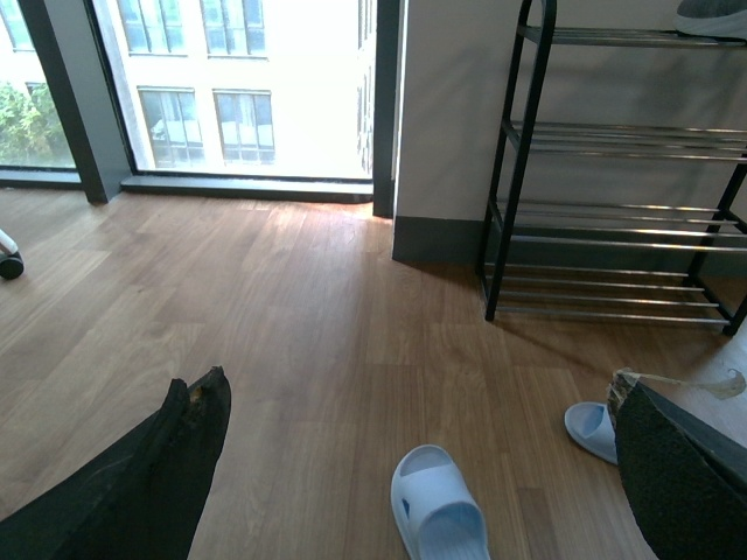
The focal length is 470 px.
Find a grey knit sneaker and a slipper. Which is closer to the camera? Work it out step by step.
Grey knit sneaker: pixel (709, 18), depth ≈ 68.1 cm
Slipper: pixel (439, 519), depth ≈ 55.8 cm
Compare the depths: 55.8 < 68.1
Closer to the camera: slipper
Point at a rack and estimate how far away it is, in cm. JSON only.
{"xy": [498, 274], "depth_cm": 90.3}
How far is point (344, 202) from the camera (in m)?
1.49
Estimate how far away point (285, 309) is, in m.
0.97
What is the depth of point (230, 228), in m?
1.33
